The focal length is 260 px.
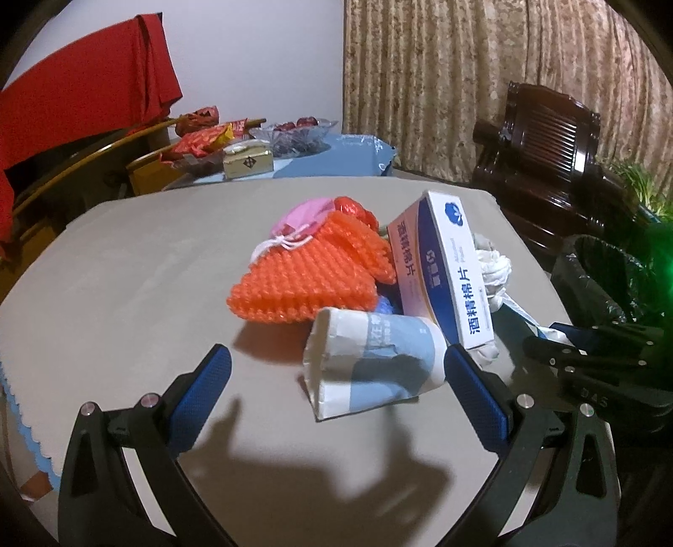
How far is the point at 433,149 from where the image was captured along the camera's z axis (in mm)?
1931

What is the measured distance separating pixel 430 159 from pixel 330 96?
112.3 cm

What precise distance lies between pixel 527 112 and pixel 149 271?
202.4 centimetres

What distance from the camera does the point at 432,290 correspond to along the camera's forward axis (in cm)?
15.6

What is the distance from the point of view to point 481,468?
115 millimetres

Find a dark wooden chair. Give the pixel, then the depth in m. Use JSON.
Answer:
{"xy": [546, 160], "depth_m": 1.134}

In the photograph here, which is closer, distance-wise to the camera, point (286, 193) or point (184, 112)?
point (286, 193)

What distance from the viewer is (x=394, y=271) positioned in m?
0.193

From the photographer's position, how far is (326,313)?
119 millimetres

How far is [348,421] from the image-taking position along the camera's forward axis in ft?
0.502

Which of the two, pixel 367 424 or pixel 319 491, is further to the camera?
pixel 367 424

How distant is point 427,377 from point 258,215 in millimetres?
344

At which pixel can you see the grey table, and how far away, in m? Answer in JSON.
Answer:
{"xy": [126, 261], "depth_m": 0.310}

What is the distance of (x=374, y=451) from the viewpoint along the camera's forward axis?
13.6 centimetres

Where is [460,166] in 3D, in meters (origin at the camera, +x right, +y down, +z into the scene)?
(1.015, -0.916, 1.863)

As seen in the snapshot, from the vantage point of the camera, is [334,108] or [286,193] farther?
[334,108]

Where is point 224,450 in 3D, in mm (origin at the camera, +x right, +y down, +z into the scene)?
(-78, 117, 132)

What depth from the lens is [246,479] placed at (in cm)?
11.8

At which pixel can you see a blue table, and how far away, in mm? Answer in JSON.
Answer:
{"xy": [327, 155], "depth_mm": 674}

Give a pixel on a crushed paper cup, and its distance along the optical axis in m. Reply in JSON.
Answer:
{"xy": [370, 358], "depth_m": 0.128}

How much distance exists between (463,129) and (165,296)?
221.5 centimetres
